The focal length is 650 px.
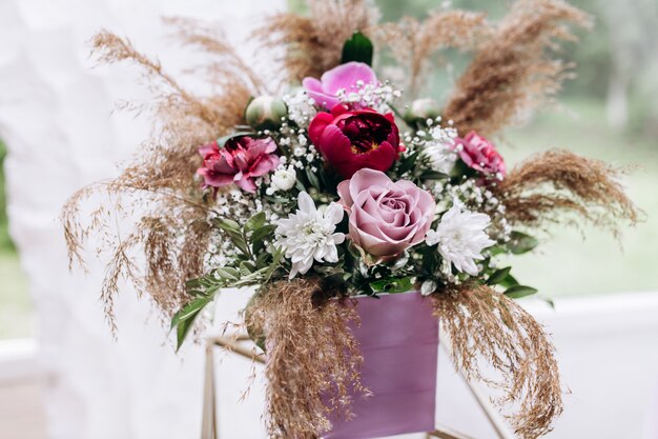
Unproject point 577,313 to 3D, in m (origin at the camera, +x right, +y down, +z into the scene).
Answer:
(0.64, 0.24, 1.70)

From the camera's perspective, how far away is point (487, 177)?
2.69 feet

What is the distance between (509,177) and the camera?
0.84 meters

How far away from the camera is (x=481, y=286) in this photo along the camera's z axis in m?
0.70

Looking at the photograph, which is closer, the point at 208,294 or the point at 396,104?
the point at 208,294

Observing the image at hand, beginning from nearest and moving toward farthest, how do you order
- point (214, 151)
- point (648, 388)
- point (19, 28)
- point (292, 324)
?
point (292, 324), point (214, 151), point (19, 28), point (648, 388)

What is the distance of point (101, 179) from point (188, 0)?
357mm

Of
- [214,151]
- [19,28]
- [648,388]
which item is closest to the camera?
[214,151]

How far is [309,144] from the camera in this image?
2.44 ft

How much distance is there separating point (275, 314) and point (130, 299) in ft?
2.27

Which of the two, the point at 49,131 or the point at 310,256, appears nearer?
the point at 310,256

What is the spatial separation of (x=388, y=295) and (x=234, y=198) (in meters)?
0.20

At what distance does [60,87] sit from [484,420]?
1038 millimetres

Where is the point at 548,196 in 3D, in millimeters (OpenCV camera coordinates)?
(277, -29, 827)

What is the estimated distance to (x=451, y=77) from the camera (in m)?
1.00

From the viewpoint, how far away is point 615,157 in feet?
6.15

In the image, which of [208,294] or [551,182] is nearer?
[208,294]

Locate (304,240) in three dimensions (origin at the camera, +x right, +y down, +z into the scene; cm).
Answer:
(-2, 2, 64)

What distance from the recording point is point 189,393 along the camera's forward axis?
1299 millimetres

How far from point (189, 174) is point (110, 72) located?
468 mm

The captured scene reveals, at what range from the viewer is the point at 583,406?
1371 millimetres

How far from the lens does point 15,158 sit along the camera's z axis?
1.21 meters

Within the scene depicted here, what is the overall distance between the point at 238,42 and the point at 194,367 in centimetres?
63
